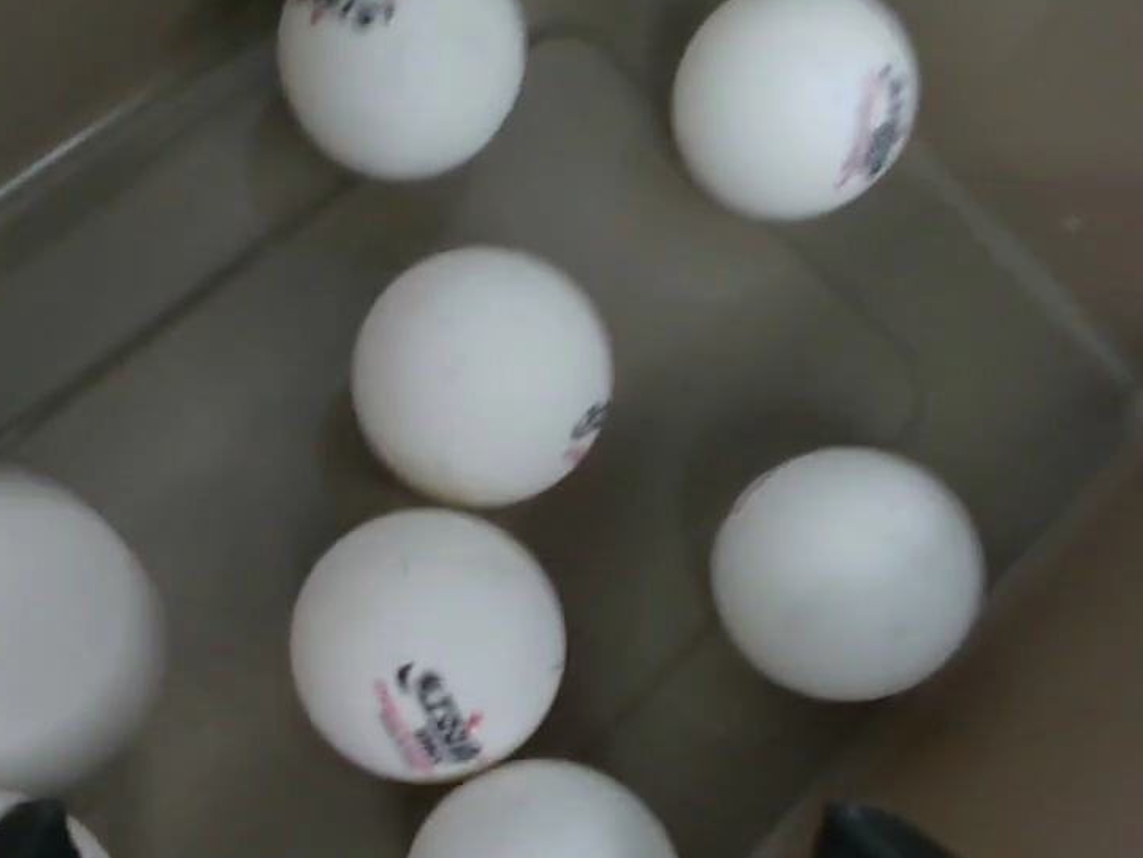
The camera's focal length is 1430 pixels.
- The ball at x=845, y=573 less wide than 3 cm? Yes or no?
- no
